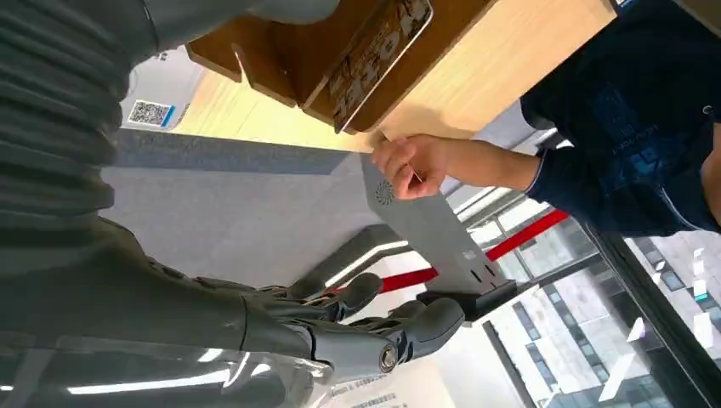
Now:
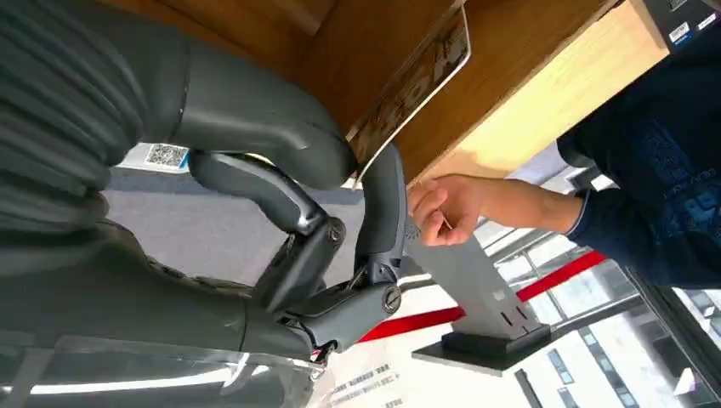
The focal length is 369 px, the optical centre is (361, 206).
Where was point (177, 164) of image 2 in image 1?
[159, 122]
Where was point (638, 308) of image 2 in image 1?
[597, 264]
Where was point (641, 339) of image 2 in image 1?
[600, 294]
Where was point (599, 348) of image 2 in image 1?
[563, 304]
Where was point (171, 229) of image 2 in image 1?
[143, 204]
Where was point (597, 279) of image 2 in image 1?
[562, 241]
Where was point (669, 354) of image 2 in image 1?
[625, 308]
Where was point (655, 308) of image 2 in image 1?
[613, 264]
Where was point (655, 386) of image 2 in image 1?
[612, 336]
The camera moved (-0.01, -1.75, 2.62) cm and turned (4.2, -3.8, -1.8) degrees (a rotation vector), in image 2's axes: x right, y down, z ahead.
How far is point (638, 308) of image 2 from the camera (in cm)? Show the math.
Same point in image 1: (597, 264)
Lens distortion: small
Without the rotation = (597, 264) rotated by (-4.2, 3.8, 1.8) degrees = (635, 304)
Shift in y = 304 - 308 = -4 px, too small to triangulate
Depth ~ 294.5 cm
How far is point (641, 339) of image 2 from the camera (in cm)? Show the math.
Same point in image 1: (600, 294)
Lens distortion: small
Without the rotation = (600, 294) rotated by (-4.2, 3.8, 1.8) degrees = (639, 337)
Shift in x = 639 - 641 = -2 px, too small to triangulate
Depth ~ 297.8 cm
